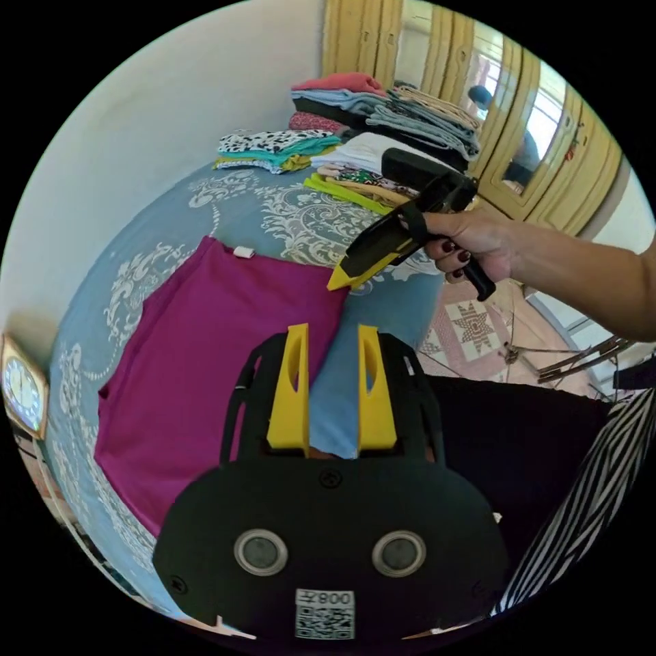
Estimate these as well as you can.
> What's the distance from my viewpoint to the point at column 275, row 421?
roughly 68 mm
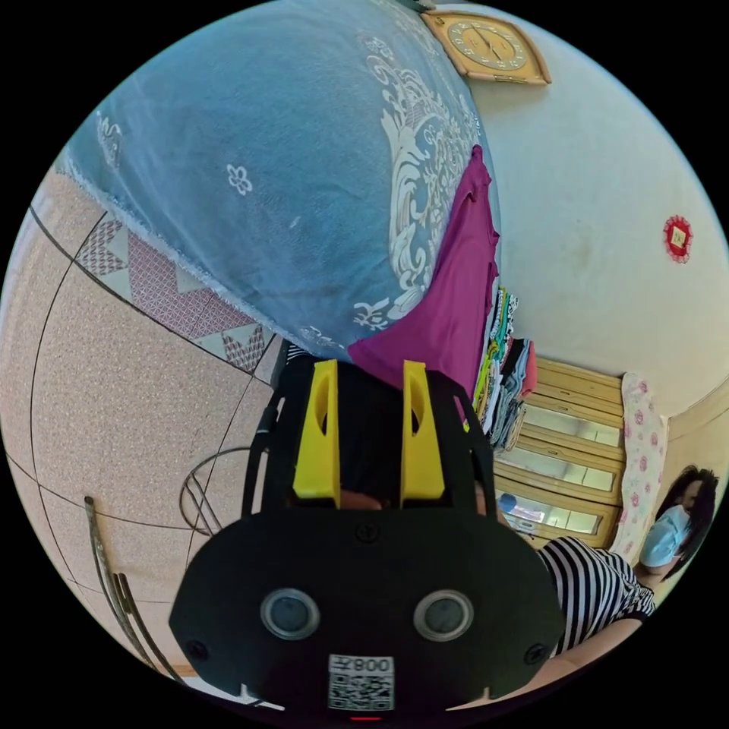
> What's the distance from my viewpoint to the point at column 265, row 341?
roughly 677 mm
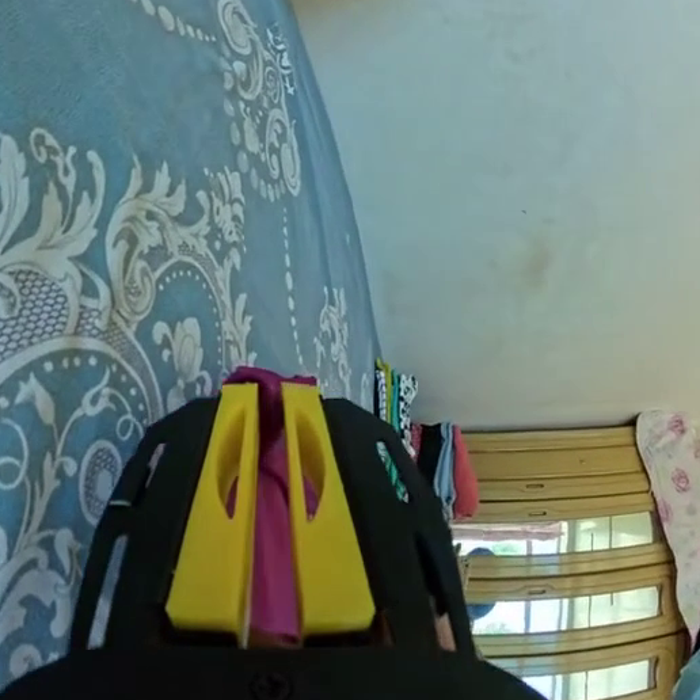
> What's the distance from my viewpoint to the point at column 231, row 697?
roughly 37 mm
